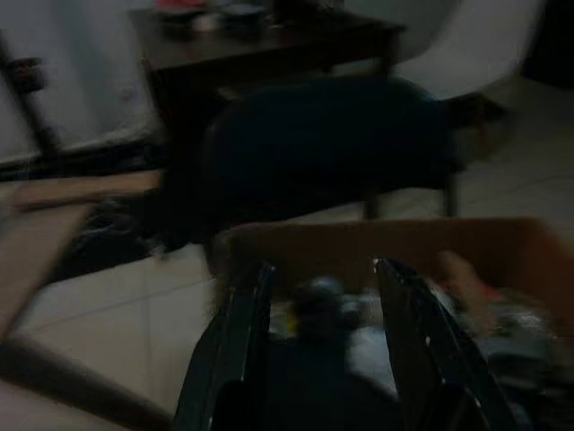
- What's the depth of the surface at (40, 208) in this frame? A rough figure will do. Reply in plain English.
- It's 36 cm away.
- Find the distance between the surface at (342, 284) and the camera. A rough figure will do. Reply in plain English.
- Around 60 cm.
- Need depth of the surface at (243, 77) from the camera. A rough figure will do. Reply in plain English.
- Its depth is about 89 cm.
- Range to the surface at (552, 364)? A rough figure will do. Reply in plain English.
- Approximately 46 cm.
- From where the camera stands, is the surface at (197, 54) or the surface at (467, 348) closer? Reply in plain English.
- The surface at (467, 348) is in front.
